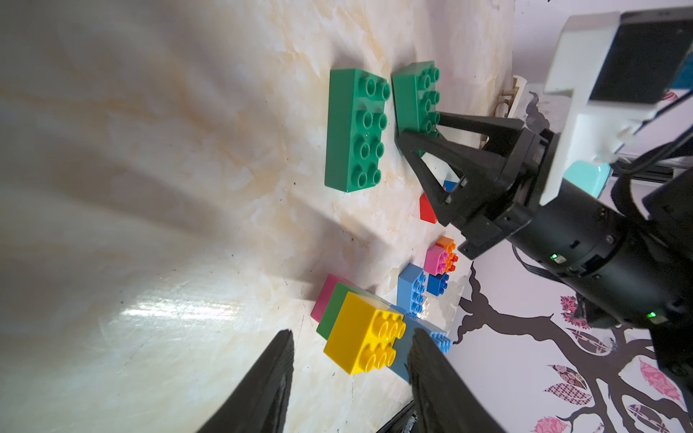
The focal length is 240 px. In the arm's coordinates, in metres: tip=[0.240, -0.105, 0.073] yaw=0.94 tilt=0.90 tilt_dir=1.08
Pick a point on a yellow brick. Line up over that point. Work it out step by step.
Yellow brick: pixel (366, 333)
Spot straight below the gripper: (260, 282)
Error right in the picture ~ 0.021 m
Error up in the picture ~ -0.017 m
Picture right, in the arm's axes = (cos(yaw), sin(yaw)) = (cos(0.94), sin(0.94)) = (0.590, 0.808)
Picture up, in the arm's axes = (-sin(yaw), cos(yaw)) = (-0.808, 0.590)
Move = error right * picture right + error up * picture up = 0.021 * (0.590, 0.808) + (-0.017) * (-0.808, 0.590) = (0.026, 0.007) m
New position = tip + move = (0.240, -0.105) + (0.026, 0.007) = (0.266, -0.098) m
Distance to move = sqrt(0.026**2 + 0.007**2) = 0.027 m
Lined up before moving (within 0.02 m)? 0.027 >= 0.02, so no
